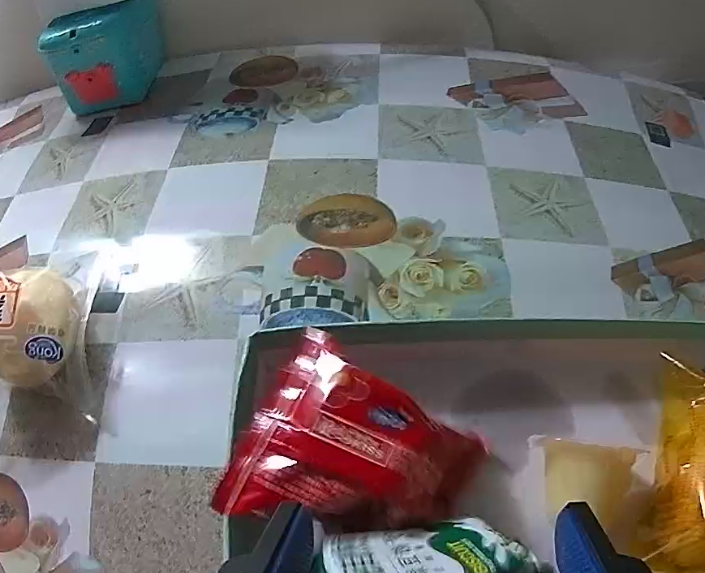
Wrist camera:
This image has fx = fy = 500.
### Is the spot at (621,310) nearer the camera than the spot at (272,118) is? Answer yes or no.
yes

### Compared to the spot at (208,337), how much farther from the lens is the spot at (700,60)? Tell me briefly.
Around 12.4 cm deeper.

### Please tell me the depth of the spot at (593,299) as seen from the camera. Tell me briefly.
It's 24.5 cm away.

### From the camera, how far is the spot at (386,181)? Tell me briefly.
The depth is 29.4 cm.

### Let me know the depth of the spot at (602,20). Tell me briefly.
The depth is 35.4 cm.

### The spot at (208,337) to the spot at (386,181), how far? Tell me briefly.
13.6 cm or so.

